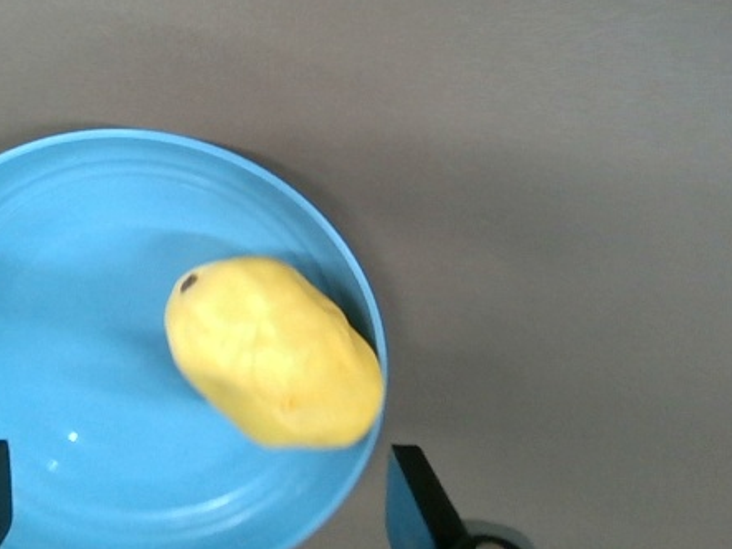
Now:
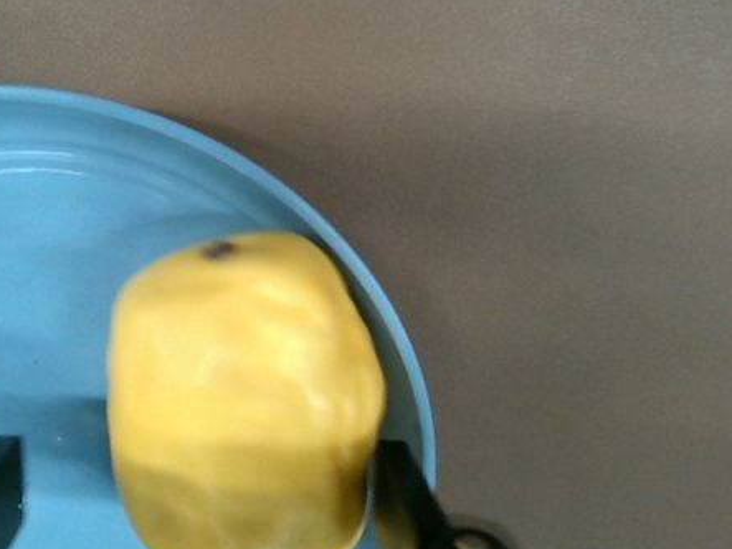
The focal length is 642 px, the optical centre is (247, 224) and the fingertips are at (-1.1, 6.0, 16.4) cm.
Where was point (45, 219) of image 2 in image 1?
[138, 209]
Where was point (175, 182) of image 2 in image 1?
[222, 186]
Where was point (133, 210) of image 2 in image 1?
[193, 203]
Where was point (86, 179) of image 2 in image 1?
[166, 184]
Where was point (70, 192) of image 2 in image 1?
[155, 193]
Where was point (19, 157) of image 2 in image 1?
[124, 170]
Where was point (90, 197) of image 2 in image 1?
[167, 196]
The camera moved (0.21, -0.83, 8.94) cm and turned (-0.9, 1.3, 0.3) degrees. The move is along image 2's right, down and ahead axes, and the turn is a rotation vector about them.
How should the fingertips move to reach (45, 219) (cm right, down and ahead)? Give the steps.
In image 1: (138, 209)
Lens distortion: small
With the camera's turn undone = (138, 209) rotated by (0.9, -1.3, -0.3) degrees = (123, 199)
Disparity in x = 123 - 45 = 78 px
Pixels from centre = 123 - 247 = -124 px
Depth = (focal length * move right - pixels from centre * move ahead) / disparity = (642 * 0.21 - (-124) * 8.94) / 78 = (134.82 - (-1108.56)) / 78 = 1243.38 / 78 = 15.9 cm
Right of the camera = (x - centre x) * depth / focal length = (45 - 247) * 15.9 / 642 = -5.0 cm
Down from the camera = (y - centre y) * depth / focal length = (219 - 224) * 15.9 / 642 = -0.1 cm
Offset = (right, down, depth) - fingertips = (-5.0, -0.1, 15.9) - (-1.1, 6.0, 16.4) = (-3.9, -6.1, -0.5) cm
Between the fingers? no
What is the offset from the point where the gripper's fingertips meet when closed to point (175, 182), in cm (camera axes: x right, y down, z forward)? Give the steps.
In image 1: (222, 186)
Lens distortion: small
With the camera's turn undone = (222, 186) rotated by (0.9, -1.3, -0.3) degrees = (207, 176)
Disparity in x = 207 - 175 = 32 px
Pixels from centre = 207 - 247 = -40 px
Depth = (focal length * move right - pixels from centre * move ahead) / disparity = (642 * 0.21 - (-40) * 8.94) / 32 = (134.82 - (-357.6)) / 32 = 492.42 / 32 = 15.4 cm
Right of the camera = (x - centre x) * depth / focal length = (175 - 247) * 15.4 / 642 = -1.7 cm
Down from the camera = (y - centre y) * depth / focal length = (182 - 224) * 15.4 / 642 = -1.0 cm
Offset = (right, down, depth) - fingertips = (-1.7, -1.0, 15.4) - (-1.1, 6.0, 16.4) = (-0.6, -7.0, -1.0) cm
Between the fingers? no
